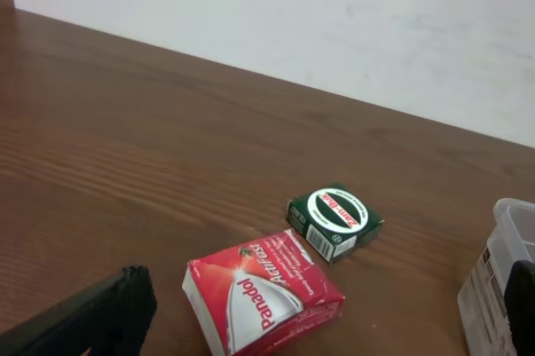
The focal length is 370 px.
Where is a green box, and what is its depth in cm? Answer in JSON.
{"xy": [332, 219], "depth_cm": 32.3}
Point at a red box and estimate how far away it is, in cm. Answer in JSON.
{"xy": [264, 297], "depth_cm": 23.1}
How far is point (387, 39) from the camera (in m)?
0.546
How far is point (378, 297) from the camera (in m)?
0.299
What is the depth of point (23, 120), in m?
0.371
